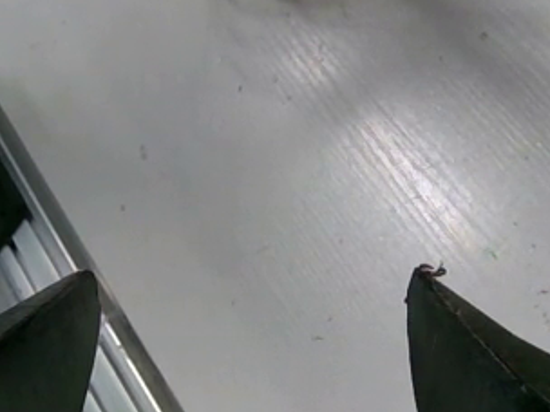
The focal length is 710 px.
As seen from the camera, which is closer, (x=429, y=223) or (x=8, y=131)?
(x=429, y=223)

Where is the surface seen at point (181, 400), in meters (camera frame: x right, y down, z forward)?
(-0.058, 0.122, 0.447)

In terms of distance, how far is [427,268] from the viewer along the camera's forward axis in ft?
1.168

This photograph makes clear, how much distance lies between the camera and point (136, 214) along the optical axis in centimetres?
46.4

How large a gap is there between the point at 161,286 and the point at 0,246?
0.500ft

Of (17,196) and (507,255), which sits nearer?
(507,255)

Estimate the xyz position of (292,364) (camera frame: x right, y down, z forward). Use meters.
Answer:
(0.010, 0.089, 0.402)

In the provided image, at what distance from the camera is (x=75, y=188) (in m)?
0.495

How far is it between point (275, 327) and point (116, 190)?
148mm

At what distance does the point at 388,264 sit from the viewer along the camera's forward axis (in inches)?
14.51

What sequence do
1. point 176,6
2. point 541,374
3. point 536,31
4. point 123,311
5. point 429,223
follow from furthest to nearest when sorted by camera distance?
point 123,311 > point 176,6 > point 429,223 > point 536,31 > point 541,374

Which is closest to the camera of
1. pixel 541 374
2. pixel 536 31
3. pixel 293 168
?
pixel 541 374

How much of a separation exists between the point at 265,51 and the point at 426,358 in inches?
11.91

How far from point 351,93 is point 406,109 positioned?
1.28 inches

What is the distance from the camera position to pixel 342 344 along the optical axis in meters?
0.384

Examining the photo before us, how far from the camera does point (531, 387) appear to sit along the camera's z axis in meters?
0.087

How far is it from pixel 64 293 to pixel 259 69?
0.296 m

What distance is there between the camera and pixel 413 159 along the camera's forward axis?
0.359 metres

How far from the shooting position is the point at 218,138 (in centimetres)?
42.6

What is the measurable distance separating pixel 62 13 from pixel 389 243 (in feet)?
0.950

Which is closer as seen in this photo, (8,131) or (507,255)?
(507,255)

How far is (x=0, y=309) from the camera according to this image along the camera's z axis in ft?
1.766

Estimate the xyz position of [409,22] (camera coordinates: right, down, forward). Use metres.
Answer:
(0.068, -0.092, 0.357)
